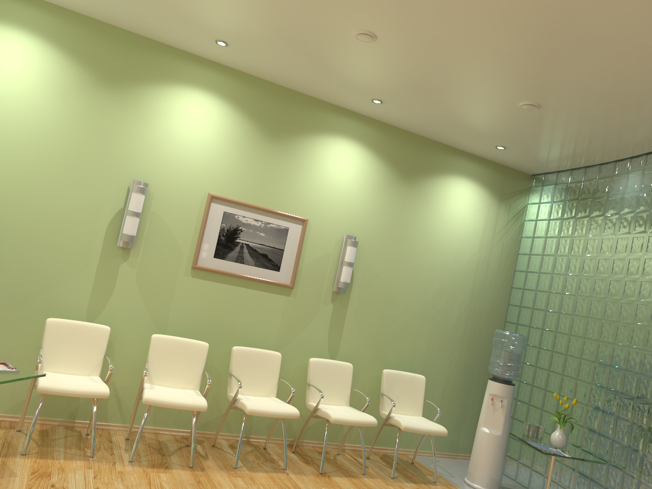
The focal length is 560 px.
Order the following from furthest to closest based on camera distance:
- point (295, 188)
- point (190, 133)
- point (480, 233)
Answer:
point (480, 233) > point (295, 188) > point (190, 133)

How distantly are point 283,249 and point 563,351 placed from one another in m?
2.97

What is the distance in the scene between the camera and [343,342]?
570 centimetres

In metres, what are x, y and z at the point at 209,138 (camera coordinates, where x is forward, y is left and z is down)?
(5.11, 1.06, -0.96)

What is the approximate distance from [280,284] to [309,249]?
450 millimetres

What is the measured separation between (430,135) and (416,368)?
2.48 meters

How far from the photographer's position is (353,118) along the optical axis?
570 cm

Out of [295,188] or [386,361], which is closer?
[295,188]

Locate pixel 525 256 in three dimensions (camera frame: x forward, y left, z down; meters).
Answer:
(6.46, -2.28, 0.13)

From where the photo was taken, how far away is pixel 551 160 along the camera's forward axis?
5.95 m

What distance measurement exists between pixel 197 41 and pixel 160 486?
11.4ft

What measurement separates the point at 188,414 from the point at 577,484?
11.7 feet

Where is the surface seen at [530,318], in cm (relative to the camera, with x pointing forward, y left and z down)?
(617, -224, 81)

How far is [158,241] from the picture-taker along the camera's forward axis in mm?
4946

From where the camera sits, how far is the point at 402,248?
5.95 m

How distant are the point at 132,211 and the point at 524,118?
345cm

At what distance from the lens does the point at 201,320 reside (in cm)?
511

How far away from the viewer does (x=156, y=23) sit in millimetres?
4532

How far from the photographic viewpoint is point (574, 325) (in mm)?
5561

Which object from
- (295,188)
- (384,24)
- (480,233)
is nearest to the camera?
(384,24)

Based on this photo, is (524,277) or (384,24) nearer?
(384,24)

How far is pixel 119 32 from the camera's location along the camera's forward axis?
478 cm

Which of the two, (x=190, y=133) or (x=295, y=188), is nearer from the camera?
(x=190, y=133)
